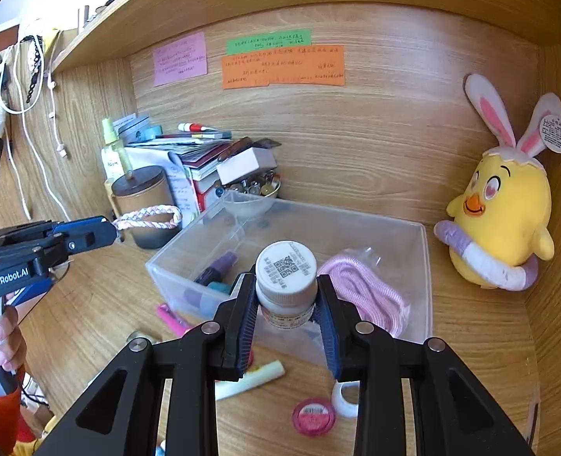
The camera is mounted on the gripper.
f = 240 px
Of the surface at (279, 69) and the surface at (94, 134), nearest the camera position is the surface at (279, 69).
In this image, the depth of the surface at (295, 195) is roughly 430mm.
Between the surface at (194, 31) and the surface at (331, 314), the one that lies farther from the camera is the surface at (194, 31).
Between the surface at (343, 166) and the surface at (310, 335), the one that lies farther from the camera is the surface at (343, 166).
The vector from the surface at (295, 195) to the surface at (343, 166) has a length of 104mm.
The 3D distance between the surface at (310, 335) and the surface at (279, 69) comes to 360mm.
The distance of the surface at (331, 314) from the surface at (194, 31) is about 481mm.
